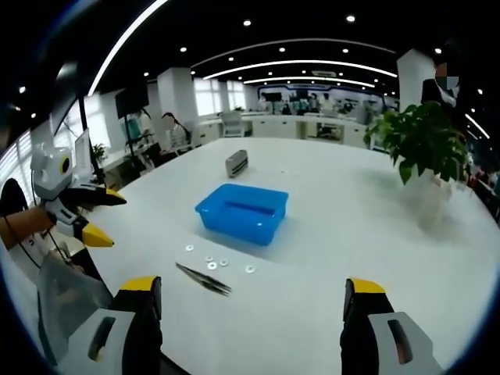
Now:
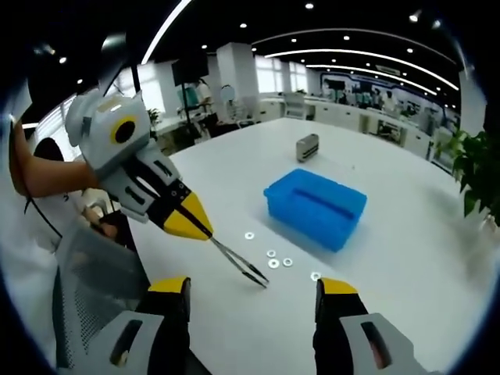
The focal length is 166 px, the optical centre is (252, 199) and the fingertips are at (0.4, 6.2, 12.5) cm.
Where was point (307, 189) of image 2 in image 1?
[235, 199]
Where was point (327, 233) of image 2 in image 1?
[255, 232]
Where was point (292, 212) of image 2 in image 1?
[223, 221]
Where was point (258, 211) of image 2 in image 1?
[195, 226]
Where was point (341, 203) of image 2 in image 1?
[265, 205]
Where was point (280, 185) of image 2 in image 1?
[210, 201]
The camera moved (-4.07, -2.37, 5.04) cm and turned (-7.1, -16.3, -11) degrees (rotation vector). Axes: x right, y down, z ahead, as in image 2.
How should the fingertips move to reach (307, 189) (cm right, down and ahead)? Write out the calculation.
Same point in image 1: (235, 199)
Lens distortion: too large to triangulate
Depth by eye: about 35.2 cm
Right of the camera: about 12.3 cm
Down from the camera: about -2.3 cm
Offset = (right, down, depth) - fingertips = (12.3, -2.3, 35.2) - (0.4, 6.2, 12.5) = (11.9, -8.5, 22.7) cm
Would closing now pinch that exact spot? no
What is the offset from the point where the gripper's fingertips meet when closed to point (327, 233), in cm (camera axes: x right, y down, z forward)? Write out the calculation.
Same point in image 1: (255, 232)
Lens distortion: too large to triangulate
Depth by eye: about 23.0 cm
Right of the camera: about 11.5 cm
Down from the camera: about 5.2 cm
Offset = (right, down, depth) - fingertips = (11.5, 5.2, 23.0) - (0.4, 6.2, 12.5) = (11.1, -1.0, 10.5) cm
Would closing now pinch that exact spot? no
